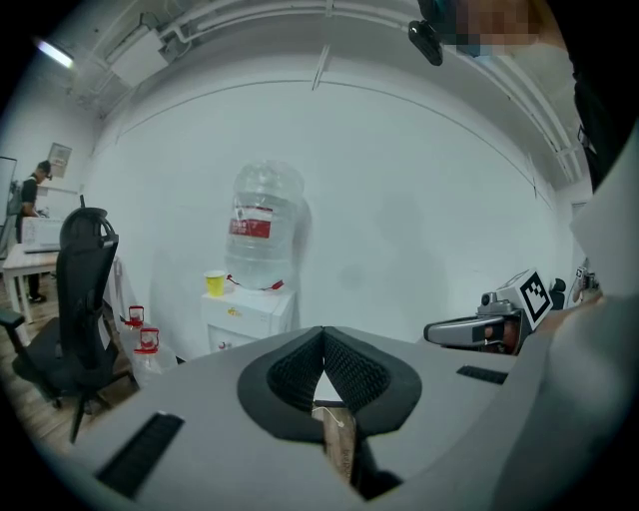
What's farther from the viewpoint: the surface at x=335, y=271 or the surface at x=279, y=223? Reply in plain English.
Looking at the surface at x=335, y=271 and the surface at x=279, y=223, the one further back is the surface at x=335, y=271.
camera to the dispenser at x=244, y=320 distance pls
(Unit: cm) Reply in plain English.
The z-distance from the camera to the dispenser at x=244, y=320 is 43.4cm.
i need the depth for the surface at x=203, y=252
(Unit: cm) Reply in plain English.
In this image, the depth of the surface at x=203, y=252 is roughly 72.9cm.
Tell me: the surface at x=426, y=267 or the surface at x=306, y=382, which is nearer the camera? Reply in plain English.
From the camera's viewpoint, the closer of the surface at x=426, y=267 and the surface at x=306, y=382 is the surface at x=306, y=382.
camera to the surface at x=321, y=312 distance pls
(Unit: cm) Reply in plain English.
From the look of it, the surface at x=321, y=312 is 73.2cm from the camera.
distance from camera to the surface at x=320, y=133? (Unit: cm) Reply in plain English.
The scene depth at the surface at x=320, y=133 is 69.1cm.
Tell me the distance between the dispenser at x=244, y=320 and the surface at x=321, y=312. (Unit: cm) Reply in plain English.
Straight-line distance, the dispenser at x=244, y=320 to the surface at x=321, y=312: 40.1cm.
